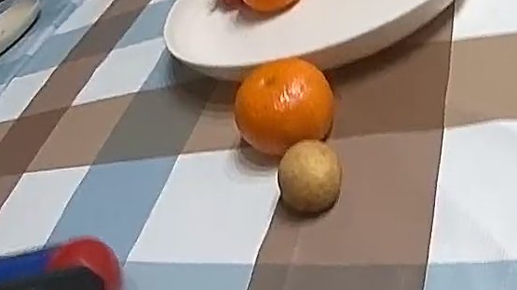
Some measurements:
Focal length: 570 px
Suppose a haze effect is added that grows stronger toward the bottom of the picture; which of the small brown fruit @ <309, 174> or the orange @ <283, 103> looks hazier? The small brown fruit.
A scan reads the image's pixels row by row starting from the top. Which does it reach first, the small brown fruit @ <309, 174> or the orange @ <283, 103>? The orange.
